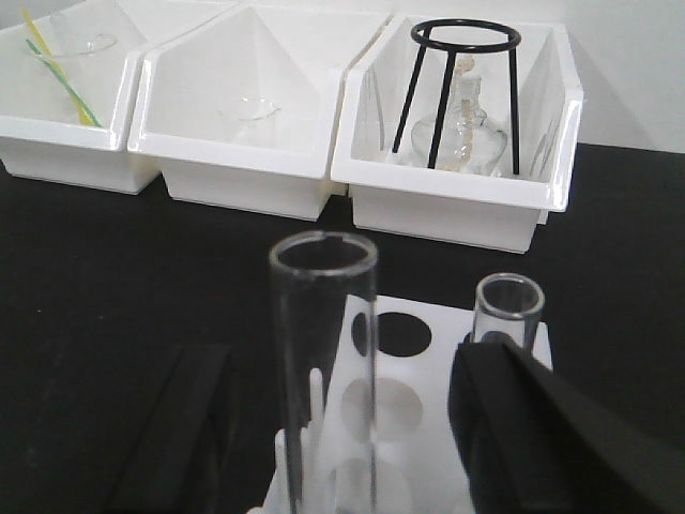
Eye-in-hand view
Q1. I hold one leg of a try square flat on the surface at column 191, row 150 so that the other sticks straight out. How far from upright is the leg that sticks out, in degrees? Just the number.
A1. 45

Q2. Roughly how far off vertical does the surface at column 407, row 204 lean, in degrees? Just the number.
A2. 13

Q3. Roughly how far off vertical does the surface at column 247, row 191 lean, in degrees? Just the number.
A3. 10

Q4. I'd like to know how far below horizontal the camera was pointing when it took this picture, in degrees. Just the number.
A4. 37

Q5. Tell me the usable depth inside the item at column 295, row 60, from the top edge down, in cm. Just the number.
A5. 10.7

